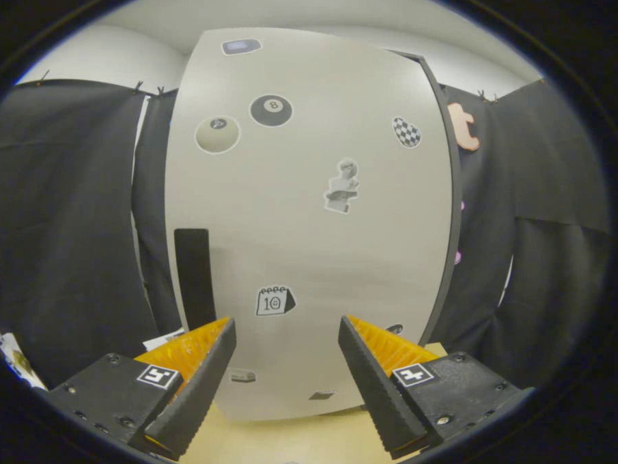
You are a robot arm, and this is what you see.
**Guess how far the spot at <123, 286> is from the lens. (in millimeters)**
681 millimeters

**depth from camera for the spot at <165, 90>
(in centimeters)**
77.2 centimeters

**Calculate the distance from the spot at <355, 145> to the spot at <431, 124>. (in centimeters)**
14.8 centimeters

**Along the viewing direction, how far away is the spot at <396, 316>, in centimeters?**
28.1 centimeters

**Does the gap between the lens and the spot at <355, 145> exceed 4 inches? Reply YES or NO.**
YES

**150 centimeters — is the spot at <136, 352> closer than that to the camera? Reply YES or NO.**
YES

